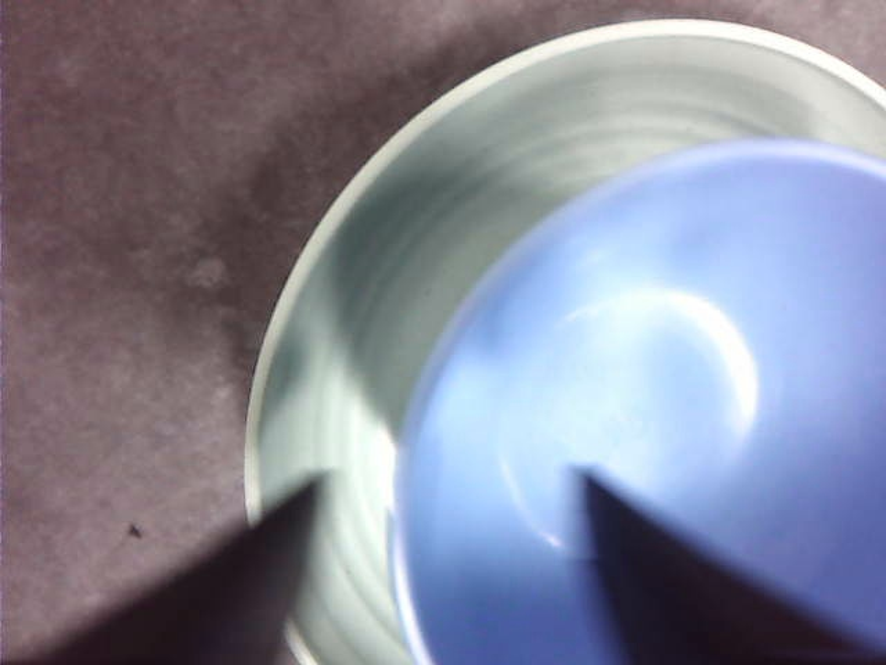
the plate located at (x=346, y=347) position wrt fingertips = left by 2.7 cm, up by 1.5 cm, forward by 3.6 cm
forward fingertip travel left to the bowl located at (x=649, y=417) = 5.2 cm
the bowl located at (x=649, y=417) left-right offset from the fingertips = right by 5.4 cm
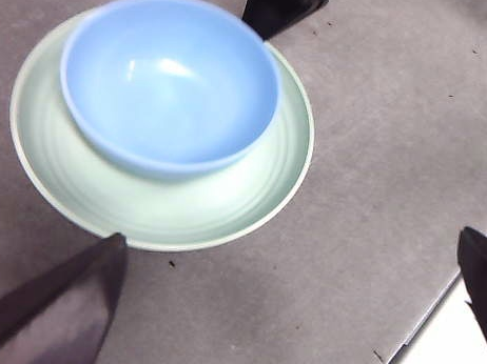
forward fingertip travel left to the bowl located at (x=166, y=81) = 20.9 cm
the plate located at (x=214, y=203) left-right offset from the fingertips = left by 5.1 cm
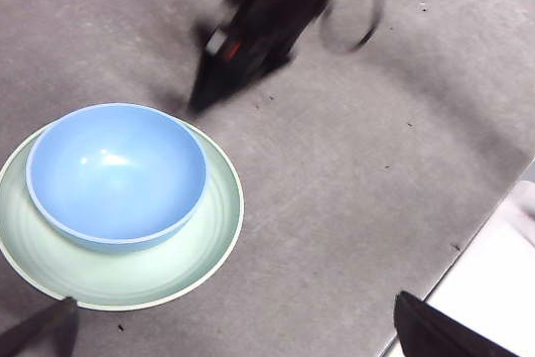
forward fingertip travel left to the bowl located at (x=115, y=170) = 27.6 cm
the bowl left-right offset from the fingertips = left by 10.8 cm
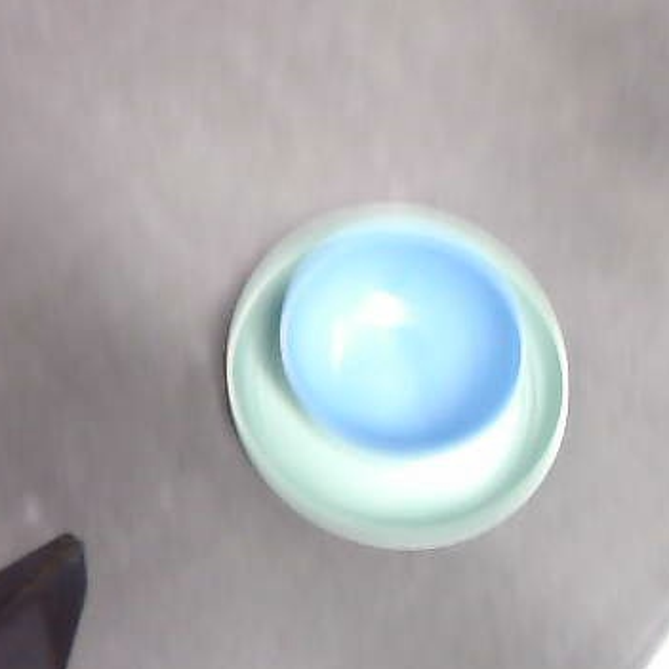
forward fingertip travel left to the bowl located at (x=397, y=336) = 39.9 cm
the bowl left-right offset from the fingertips = right by 0.5 cm
